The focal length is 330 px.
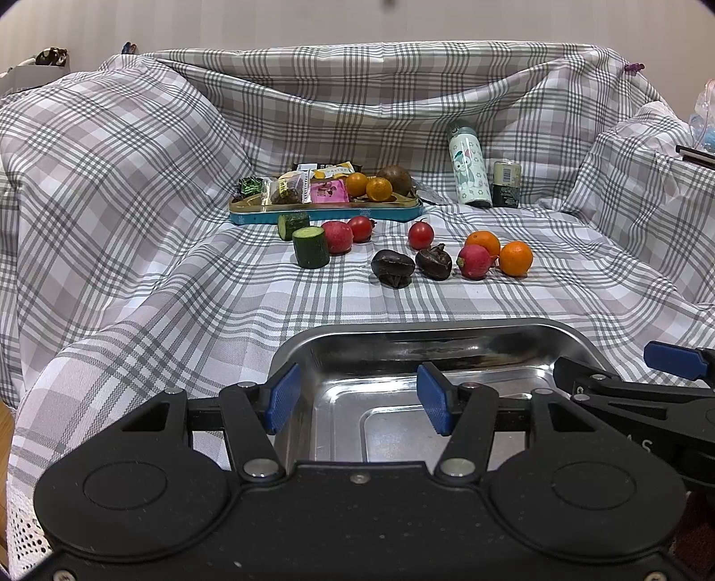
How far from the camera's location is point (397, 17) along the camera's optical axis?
502mm

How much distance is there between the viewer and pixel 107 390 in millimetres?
122

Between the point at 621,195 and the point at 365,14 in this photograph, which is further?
the point at 365,14

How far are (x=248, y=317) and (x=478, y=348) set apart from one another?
0.19 metres

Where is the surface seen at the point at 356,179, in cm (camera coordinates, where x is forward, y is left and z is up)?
(48.1, 0.8, 16.8)

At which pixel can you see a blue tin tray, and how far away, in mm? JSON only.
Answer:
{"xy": [325, 211], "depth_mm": 473}

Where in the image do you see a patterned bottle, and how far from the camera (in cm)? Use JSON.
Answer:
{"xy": [467, 167], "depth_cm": 57.1}

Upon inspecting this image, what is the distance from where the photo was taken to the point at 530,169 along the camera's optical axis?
1.928 ft

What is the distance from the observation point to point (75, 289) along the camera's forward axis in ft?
0.90

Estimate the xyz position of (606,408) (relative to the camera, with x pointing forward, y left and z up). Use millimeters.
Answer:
(96, -93, -45)

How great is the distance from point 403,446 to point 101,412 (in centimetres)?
17.6

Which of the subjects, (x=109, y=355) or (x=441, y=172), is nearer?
(x=109, y=355)

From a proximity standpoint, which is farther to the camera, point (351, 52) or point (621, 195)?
point (351, 52)

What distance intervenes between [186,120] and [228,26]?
25.9 centimetres

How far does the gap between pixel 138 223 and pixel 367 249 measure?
1.002 ft

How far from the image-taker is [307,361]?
23.4 cm

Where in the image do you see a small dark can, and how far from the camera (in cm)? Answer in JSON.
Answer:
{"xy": [506, 185], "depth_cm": 57.5}

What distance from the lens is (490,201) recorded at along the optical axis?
0.57 metres

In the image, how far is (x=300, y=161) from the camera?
0.64 m

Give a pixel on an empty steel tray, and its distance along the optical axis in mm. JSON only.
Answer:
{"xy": [403, 344], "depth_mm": 248}

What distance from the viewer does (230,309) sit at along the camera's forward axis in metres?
0.28
